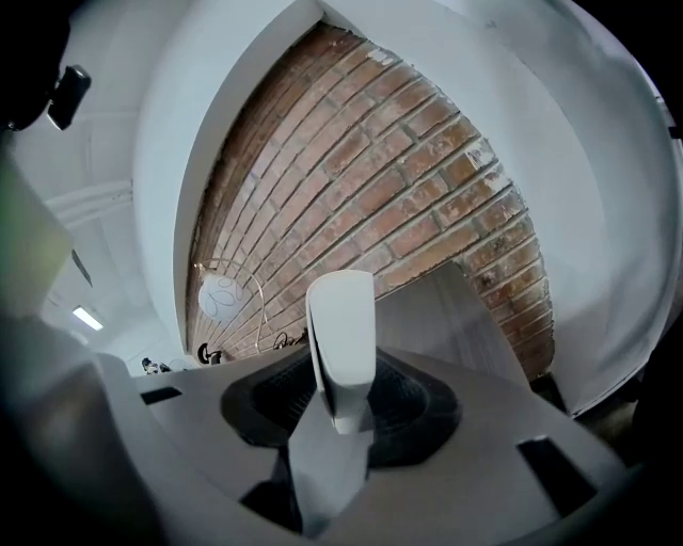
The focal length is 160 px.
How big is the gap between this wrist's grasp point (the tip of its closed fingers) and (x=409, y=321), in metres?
0.196

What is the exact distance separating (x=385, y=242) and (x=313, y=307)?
30.5cm

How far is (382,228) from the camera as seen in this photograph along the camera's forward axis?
35.0cm

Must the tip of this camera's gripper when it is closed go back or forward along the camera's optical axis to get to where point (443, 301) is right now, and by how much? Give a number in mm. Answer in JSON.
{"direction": "forward", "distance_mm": 127}

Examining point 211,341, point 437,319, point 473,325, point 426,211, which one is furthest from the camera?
point 211,341

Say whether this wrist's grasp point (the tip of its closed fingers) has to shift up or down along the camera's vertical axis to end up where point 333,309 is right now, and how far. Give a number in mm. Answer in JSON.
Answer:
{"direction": "up", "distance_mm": 31}

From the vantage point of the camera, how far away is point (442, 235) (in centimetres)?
30.7

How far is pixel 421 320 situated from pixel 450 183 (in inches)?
10.69

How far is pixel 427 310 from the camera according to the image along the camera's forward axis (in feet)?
0.800

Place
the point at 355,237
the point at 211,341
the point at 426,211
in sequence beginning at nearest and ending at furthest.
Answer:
the point at 426,211 → the point at 355,237 → the point at 211,341

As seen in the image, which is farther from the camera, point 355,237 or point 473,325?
point 355,237

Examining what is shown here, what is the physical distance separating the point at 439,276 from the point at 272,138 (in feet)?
1.785

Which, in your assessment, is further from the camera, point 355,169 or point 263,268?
point 263,268

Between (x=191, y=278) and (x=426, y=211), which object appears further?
(x=191, y=278)

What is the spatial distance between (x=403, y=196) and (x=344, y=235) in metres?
0.163

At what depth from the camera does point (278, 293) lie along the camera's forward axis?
1.838 ft

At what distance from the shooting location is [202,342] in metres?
1.524

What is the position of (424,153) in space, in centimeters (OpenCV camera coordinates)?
(16.6, -23.5, 25.9)

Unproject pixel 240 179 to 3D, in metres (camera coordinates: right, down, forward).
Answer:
(-0.330, -0.298, 0.437)

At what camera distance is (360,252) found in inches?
15.35

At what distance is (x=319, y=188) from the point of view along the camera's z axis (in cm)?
36.4

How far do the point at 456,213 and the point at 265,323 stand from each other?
792 mm

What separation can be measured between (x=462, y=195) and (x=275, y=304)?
658 millimetres

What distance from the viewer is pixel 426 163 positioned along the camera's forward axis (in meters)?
0.266

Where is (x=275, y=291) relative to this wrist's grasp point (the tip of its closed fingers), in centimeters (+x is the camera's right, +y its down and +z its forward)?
(-23.1, 2.4, 45.3)

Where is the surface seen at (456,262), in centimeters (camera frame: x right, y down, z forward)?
(25.6, -1.7, 31.5)

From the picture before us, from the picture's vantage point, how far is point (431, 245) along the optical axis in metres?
0.324
